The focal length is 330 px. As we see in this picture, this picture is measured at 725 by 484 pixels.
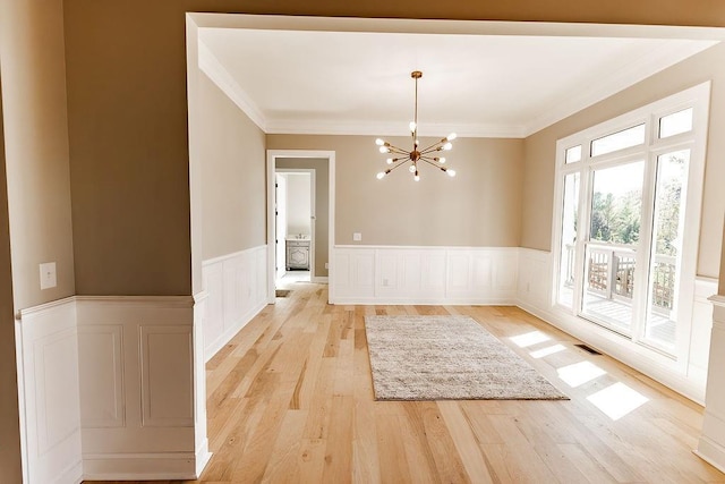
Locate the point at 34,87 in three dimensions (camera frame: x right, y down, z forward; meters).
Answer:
(-1.49, -0.70, 1.49)

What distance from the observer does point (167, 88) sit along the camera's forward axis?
5.46 feet

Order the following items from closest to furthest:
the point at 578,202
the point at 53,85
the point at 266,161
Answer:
the point at 53,85 < the point at 578,202 < the point at 266,161

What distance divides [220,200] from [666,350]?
14.5 feet

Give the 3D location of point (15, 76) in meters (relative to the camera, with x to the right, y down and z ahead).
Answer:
(-1.49, -0.71, 1.41)

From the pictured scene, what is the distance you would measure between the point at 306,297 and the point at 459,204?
3062 mm

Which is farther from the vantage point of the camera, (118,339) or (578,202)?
(578,202)

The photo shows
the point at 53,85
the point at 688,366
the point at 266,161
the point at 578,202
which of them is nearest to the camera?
the point at 53,85

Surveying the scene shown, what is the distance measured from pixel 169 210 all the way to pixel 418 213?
4100mm

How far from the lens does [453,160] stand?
5.27 m

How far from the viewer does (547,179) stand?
4.64 metres

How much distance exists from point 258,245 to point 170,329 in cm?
320

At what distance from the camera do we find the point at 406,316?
15.3 ft

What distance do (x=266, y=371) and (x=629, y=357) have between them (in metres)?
3.46

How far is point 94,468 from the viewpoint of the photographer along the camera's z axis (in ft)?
5.76

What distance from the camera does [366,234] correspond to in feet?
17.5

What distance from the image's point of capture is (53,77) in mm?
1587

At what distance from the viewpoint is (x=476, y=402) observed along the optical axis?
248cm

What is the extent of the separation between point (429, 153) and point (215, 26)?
12.9ft

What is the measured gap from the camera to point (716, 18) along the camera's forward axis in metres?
1.70

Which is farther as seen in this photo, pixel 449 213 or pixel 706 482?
pixel 449 213

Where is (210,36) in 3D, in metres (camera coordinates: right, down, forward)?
(-1.25, -1.69, 2.70)

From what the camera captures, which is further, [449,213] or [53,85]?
[449,213]
